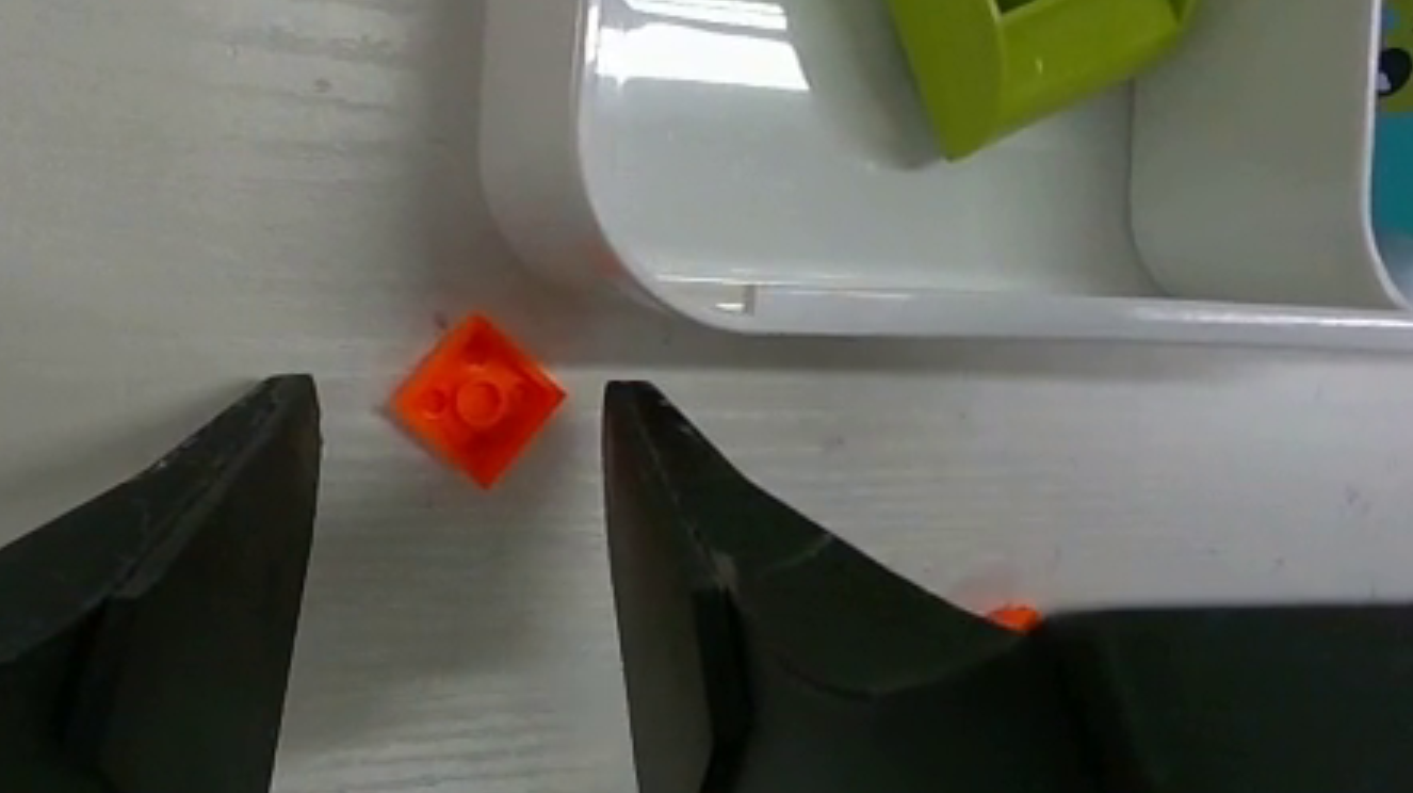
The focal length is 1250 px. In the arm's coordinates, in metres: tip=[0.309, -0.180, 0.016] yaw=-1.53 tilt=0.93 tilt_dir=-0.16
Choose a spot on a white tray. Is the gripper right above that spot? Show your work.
White tray: pixel (704, 139)
Where the gripper would land: (464, 402)
Gap right in the image ~ 0.032 m
Gap up in the image ~ 0.034 m
Image right, in the arm's axes = (cos(yaw), sin(yaw)) = (cos(-1.53), sin(-1.53)) = (0.041, -0.999)
Image up, in the arm's axes = (-sin(yaw), cos(yaw)) = (0.999, 0.041)
Move = gap right * image right + gap up * image up = 0.032 * (0.041, -0.999) + 0.034 * (0.999, 0.041) = (0.035, -0.031) m
New position = tip + move = (0.309, -0.180) + (0.035, -0.031) = (0.344, -0.211) m
Length of the move = sqrt(0.035**2 + (-0.031)**2) = 0.047 m
Lined up (within 0.02 m)? 0.047 >= 0.02, so no
